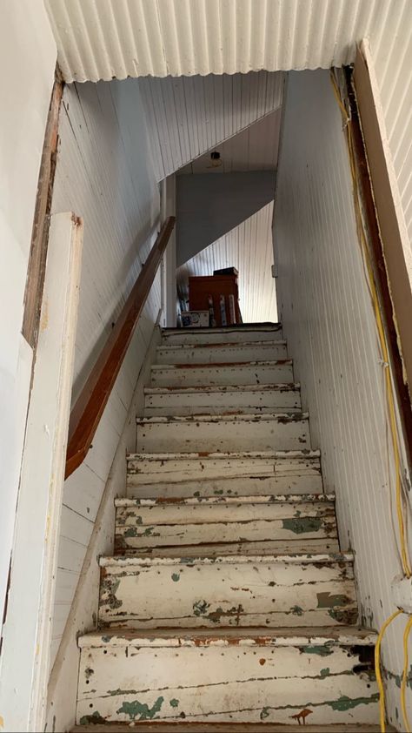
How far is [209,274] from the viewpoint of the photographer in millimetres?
6609

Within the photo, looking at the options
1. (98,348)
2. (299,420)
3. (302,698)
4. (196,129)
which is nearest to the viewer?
(302,698)

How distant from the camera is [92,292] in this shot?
1.69 meters

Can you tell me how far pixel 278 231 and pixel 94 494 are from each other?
2.39 metres

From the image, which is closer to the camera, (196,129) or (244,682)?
(244,682)

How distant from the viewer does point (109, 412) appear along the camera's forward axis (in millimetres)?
1868

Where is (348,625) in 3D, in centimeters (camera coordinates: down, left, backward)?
(74, -41, -142)

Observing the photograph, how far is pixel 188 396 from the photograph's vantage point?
2.52 metres

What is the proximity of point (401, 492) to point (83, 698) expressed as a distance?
3.05 ft

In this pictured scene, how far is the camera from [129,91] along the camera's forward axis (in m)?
2.47

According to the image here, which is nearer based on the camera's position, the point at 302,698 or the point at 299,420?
the point at 302,698

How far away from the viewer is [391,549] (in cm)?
113

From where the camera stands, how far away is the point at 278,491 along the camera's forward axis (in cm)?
194

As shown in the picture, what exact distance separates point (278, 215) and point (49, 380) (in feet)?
8.82

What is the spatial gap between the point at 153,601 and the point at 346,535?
641mm

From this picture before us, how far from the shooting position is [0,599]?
2.79ft

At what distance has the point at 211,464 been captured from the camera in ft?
6.59

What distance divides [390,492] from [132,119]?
2210mm

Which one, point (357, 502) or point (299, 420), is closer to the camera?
point (357, 502)

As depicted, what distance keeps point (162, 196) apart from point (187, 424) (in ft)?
7.82

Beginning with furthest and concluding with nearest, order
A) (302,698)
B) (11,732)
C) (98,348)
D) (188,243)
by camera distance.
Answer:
(188,243)
(98,348)
(302,698)
(11,732)

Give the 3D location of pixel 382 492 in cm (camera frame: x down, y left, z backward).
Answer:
(30, -42, -119)

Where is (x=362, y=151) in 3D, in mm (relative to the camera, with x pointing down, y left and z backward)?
(-543, -394, -1254)
